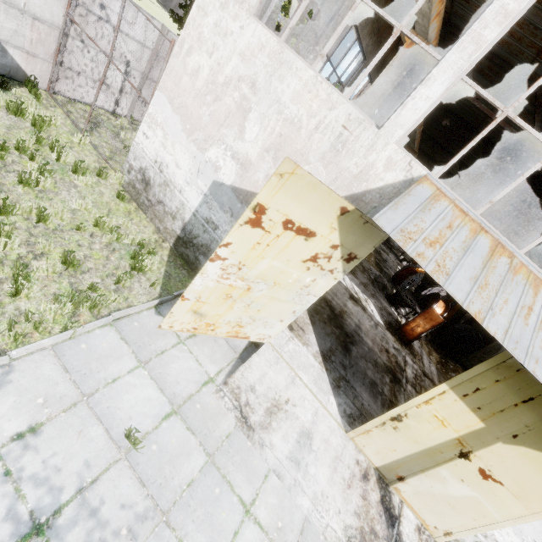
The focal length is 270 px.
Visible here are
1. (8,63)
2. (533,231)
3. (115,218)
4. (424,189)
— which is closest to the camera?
(424,189)

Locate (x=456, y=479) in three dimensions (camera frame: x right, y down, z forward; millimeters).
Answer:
(3750, 4231, 5492)

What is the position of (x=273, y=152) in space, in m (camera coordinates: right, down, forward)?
(0.06, -2.54, 5.83)

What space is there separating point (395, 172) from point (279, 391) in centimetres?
516

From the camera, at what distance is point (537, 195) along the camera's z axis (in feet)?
53.4

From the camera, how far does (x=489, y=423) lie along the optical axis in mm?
5023

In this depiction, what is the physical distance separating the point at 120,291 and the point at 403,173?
5983 mm

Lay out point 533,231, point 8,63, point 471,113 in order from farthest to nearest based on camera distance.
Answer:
point 533,231
point 471,113
point 8,63

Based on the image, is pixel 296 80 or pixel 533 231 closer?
pixel 296 80

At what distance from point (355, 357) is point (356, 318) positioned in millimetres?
2759

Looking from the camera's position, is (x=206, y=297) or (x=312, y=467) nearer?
(x=206, y=297)

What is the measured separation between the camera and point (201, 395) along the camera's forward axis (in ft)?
17.1

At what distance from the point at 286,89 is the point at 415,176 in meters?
3.07

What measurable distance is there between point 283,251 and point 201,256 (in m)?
3.42

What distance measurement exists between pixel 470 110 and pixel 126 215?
1688cm

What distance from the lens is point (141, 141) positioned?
7.41m

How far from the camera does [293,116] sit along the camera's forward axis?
5504 millimetres

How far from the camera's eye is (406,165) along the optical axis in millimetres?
4809

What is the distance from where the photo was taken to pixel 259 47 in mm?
5531

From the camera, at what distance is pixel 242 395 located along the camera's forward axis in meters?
5.70

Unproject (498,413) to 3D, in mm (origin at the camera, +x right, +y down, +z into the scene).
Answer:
(4136, 2596, 4930)

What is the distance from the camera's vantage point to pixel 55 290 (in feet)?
15.9

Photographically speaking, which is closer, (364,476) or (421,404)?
(421,404)
